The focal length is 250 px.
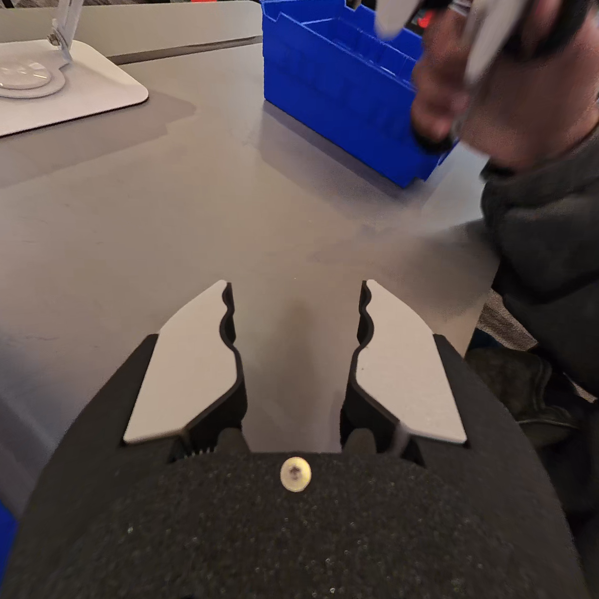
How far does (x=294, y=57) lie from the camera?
32.5 cm

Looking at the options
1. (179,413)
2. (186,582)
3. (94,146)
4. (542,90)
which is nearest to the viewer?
(186,582)

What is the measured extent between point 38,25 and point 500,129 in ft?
2.007

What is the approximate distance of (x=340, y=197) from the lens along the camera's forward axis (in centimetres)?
32.2

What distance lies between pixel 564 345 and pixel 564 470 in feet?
0.527

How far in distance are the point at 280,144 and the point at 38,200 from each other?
0.274 m

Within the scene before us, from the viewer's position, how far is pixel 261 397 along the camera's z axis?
18.9cm

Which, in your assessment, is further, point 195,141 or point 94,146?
point 195,141

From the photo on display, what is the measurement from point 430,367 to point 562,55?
9.27 inches

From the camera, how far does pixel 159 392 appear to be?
0.069 metres

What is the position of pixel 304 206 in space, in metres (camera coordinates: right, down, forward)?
(0.007, -0.110, 0.300)

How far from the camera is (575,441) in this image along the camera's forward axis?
0.252 meters

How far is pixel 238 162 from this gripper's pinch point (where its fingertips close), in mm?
245

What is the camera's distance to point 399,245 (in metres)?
0.304

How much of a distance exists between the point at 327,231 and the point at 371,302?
200 millimetres

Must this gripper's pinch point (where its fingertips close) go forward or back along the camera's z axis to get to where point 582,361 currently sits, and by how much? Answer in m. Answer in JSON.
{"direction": "forward", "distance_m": 0.162}

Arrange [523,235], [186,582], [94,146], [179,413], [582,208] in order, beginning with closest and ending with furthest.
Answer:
[186,582] → [179,413] → [582,208] → [94,146] → [523,235]

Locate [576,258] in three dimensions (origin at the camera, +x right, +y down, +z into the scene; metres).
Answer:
(0.303, -0.045, 0.275)

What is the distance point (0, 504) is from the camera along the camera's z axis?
133 mm

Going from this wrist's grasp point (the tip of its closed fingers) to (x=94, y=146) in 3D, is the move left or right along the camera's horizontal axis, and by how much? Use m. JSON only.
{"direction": "left", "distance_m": 0.220}

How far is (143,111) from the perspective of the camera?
1.043ft

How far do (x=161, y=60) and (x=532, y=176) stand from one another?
0.524 m

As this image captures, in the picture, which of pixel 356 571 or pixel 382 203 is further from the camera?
pixel 382 203

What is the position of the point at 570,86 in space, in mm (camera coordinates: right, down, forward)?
(191, -150, 178)

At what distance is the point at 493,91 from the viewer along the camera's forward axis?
7.66 inches

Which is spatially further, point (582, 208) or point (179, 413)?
point (582, 208)

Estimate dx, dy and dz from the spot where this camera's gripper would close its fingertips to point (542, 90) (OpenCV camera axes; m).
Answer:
(0.179, -0.144, 0.041)
